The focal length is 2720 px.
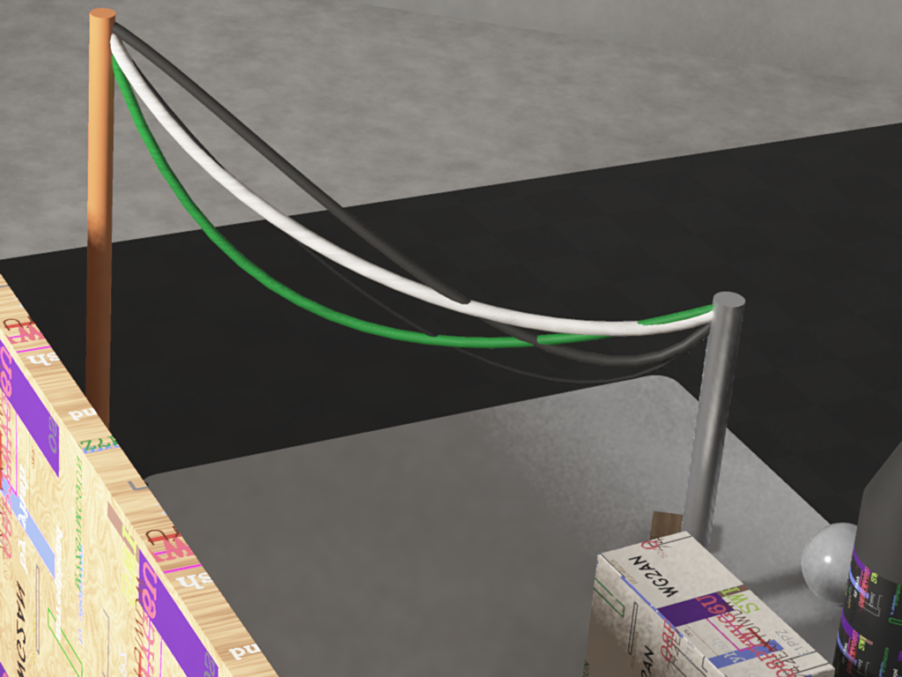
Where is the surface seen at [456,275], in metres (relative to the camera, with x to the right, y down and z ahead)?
(0.005, -0.053, 2.284)

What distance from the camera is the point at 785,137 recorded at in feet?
14.96

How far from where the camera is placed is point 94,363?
1842mm

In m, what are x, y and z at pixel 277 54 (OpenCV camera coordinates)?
(-0.299, -0.491, 4.702)

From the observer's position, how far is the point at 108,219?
1791 millimetres

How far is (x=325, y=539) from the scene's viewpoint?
192.0 cm

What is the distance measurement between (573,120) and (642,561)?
2.86 metres

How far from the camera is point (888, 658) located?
1684 millimetres

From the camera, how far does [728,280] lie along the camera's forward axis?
91.06 inches

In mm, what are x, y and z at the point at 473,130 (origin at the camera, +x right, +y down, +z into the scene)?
(37, -344, 4494)

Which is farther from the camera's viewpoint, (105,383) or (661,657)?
(105,383)

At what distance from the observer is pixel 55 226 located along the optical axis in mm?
4087

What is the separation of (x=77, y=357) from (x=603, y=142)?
2457 mm

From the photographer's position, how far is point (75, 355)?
6.959 ft

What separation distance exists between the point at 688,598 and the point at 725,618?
2.9 centimetres

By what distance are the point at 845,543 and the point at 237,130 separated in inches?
19.93

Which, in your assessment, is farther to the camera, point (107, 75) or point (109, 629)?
point (107, 75)

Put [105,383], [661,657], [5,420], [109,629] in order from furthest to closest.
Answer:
1. [105,383]
2. [661,657]
3. [5,420]
4. [109,629]

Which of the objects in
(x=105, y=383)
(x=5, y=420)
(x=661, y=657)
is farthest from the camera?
(x=105, y=383)

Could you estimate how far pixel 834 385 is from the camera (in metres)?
2.17

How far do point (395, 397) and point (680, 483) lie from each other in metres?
0.24

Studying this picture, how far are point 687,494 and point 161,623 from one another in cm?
56.2
